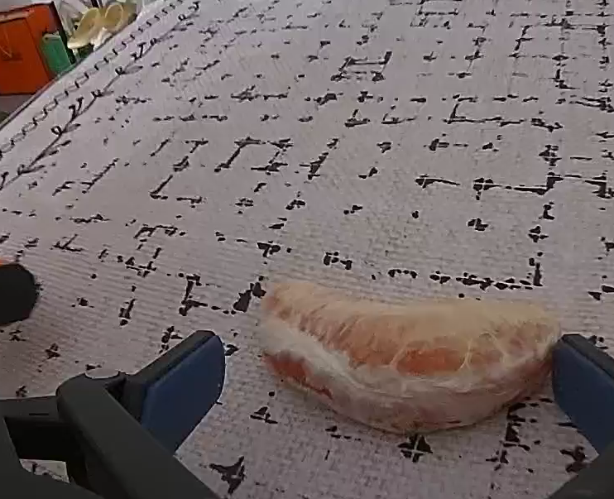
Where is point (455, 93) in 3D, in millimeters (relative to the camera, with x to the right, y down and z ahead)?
(65, -68, 259)

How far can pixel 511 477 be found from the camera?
0.14 m

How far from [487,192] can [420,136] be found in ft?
0.15

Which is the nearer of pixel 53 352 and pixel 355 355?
pixel 355 355

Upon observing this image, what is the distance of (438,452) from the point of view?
15.0 centimetres

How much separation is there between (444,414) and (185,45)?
0.31 m

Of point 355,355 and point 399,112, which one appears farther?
point 399,112

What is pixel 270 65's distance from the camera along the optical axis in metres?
0.32

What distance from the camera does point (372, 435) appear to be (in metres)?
0.16

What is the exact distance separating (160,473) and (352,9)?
0.34 m

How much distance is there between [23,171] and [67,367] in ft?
0.49

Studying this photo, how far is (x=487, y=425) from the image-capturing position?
0.15 metres

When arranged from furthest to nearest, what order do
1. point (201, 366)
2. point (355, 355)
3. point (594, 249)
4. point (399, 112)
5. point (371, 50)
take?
point (371, 50)
point (399, 112)
point (594, 249)
point (355, 355)
point (201, 366)

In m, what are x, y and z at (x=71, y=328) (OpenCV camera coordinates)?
(-0.085, 0.029, 0.210)

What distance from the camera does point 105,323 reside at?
208 mm

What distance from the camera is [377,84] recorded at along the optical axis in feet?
0.93

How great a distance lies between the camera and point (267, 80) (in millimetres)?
311

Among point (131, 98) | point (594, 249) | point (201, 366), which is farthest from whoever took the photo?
point (131, 98)

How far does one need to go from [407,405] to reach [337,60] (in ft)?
0.70

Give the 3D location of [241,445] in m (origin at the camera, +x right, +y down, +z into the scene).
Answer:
(-0.019, 0.054, 0.165)

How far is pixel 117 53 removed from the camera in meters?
0.40

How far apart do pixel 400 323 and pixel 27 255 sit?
0.549 feet

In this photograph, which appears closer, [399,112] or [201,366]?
[201,366]
